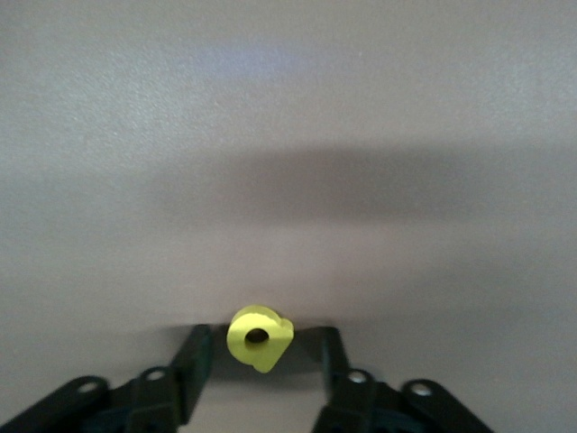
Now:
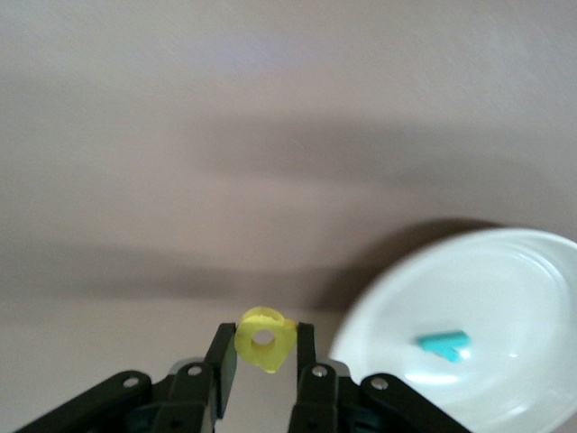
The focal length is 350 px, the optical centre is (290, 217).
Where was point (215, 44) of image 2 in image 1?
[549, 135]
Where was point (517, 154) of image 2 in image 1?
out of view
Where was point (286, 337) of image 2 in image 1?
moved
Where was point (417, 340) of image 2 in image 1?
out of view
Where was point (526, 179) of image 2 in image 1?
out of view
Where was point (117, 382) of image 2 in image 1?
on the gripper
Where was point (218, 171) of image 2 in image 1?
[546, 288]
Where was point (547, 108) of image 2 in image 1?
out of view
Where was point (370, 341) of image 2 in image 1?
out of view
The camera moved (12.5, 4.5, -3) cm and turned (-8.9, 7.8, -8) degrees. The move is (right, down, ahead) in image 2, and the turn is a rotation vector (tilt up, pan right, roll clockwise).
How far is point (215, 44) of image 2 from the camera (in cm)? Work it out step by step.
Same point in image 1: (549, 135)
Lens distortion: small
With the camera's turn undone = (549, 135) rotated by (8.9, -7.8, 8) degrees = (502, 118)
Parallax in x = 502 − 215 = 287 px
Pixels from centre = 502 − 290 = 212 px
Depth = (focal length × move right − pixels from centre × move ahead) ÷ parallax = (350 × 12.5 − 212 × (-3)) ÷ 287 = (4375 − (-636)) ÷ 287 = 5011 ÷ 287 = 17.5 cm
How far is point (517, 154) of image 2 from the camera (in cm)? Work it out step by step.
Same point in image 1: out of view, so can't triangulate
Estimated depth ≈ 20.8 cm
